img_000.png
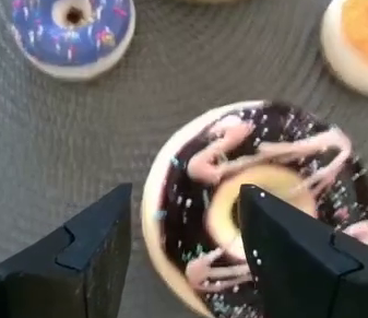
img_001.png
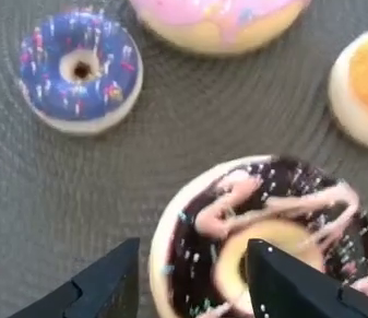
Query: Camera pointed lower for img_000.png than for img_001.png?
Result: yes
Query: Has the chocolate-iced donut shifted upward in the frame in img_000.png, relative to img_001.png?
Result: yes
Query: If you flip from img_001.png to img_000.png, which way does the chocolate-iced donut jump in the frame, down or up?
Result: up
